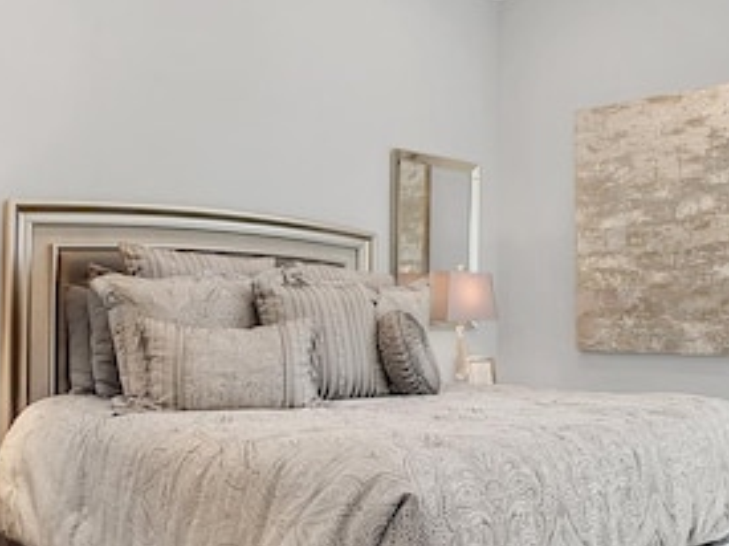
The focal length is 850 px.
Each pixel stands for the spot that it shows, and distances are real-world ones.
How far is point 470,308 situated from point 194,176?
4.89 ft

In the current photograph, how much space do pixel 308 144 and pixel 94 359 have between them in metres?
1.59

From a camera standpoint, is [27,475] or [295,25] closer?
[27,475]

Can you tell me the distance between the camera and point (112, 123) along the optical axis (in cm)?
369

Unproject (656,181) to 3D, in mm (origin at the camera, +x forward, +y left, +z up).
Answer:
(4162, -1484, 469)

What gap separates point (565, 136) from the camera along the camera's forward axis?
15.5ft

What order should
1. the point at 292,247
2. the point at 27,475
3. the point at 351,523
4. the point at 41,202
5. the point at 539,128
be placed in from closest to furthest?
the point at 351,523 < the point at 27,475 < the point at 41,202 < the point at 292,247 < the point at 539,128

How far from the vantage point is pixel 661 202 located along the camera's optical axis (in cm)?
413

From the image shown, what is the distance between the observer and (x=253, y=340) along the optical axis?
9.54 feet

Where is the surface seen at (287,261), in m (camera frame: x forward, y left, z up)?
(4.06, 0.33, 0.05)

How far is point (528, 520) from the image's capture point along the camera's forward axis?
5.76 feet

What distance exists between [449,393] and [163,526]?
1.41m

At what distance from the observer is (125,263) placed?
341 centimetres

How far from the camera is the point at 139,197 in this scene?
373cm

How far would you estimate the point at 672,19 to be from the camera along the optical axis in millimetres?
4188

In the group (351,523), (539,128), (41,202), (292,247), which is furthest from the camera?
(539,128)

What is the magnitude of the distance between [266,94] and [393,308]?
4.32 feet

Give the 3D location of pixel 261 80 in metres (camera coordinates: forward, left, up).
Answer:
(4.12, 0.44, 0.88)

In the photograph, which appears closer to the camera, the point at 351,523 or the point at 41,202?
the point at 351,523

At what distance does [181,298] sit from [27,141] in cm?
92

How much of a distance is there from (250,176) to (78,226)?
0.84 m

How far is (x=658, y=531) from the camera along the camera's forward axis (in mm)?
2068
